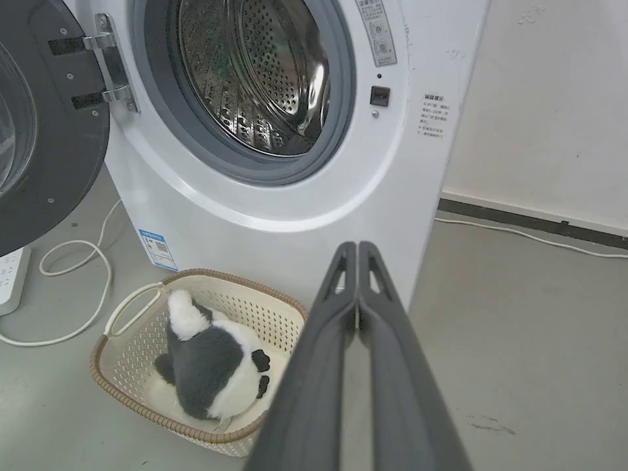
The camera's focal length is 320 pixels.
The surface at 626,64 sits 60 cm from the camera.
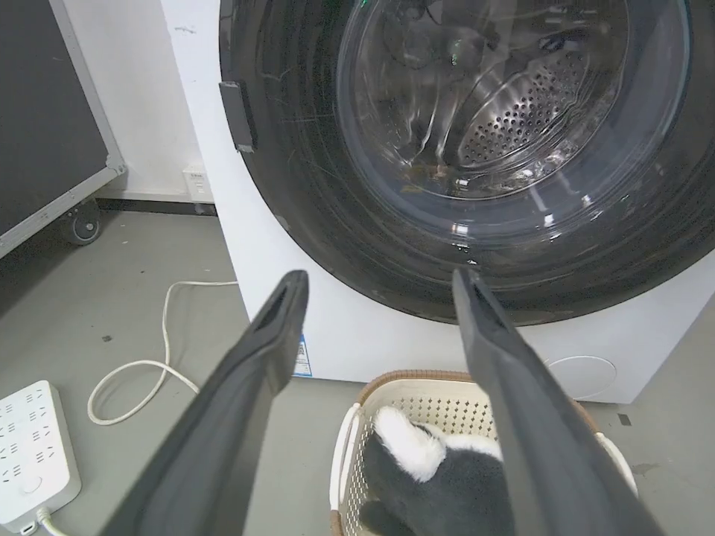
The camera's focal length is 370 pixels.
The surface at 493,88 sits 35 cm from the camera.
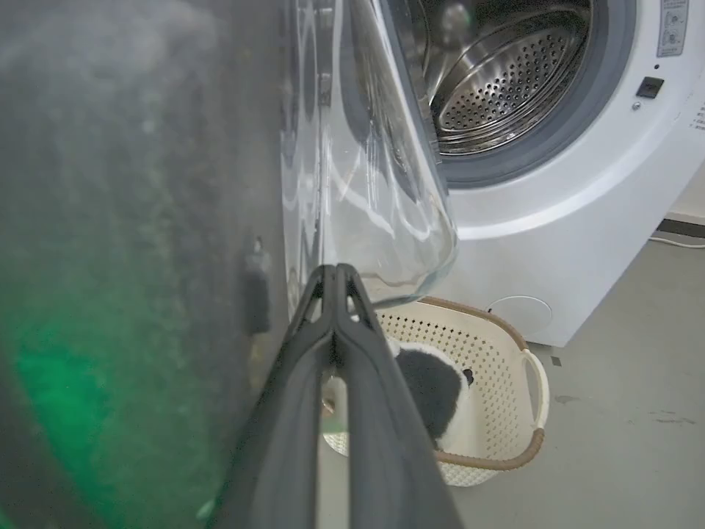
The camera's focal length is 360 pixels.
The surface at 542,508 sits 51 cm from the camera.
